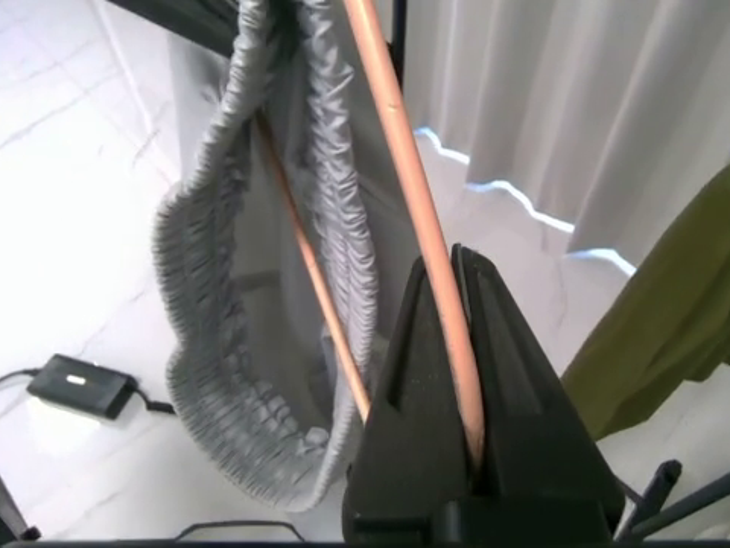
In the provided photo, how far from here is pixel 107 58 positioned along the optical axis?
2178 millimetres

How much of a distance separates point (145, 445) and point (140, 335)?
0.297 meters

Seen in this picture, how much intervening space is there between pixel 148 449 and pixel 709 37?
57.40 inches

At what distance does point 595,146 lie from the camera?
4.179 ft

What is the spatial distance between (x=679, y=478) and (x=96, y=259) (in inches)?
62.40

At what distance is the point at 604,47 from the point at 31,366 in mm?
1568

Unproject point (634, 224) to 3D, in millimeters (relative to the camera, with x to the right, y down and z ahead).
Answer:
(752, -138, 1296)

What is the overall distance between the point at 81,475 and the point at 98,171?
40.71 inches

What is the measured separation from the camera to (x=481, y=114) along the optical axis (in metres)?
1.454

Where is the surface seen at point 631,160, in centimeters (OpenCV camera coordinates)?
(68.4, -29.0, 119.1)

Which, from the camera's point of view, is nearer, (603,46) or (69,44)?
(603,46)

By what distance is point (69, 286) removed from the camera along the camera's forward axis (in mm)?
1404

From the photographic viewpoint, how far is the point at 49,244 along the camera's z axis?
4.925 feet

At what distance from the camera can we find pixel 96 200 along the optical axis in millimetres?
1625

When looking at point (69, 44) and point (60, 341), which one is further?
point (69, 44)

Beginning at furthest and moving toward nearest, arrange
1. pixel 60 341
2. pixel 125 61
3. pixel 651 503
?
pixel 125 61 > pixel 60 341 > pixel 651 503

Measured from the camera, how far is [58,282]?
1.415m

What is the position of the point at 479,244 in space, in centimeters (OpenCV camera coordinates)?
(35.3, -9.2, 146.7)

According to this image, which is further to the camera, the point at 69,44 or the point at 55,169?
the point at 69,44

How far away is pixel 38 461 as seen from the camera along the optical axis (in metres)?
1.095

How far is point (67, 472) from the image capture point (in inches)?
42.51

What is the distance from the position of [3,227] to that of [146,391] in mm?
770

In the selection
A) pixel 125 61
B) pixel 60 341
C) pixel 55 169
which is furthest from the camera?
pixel 125 61
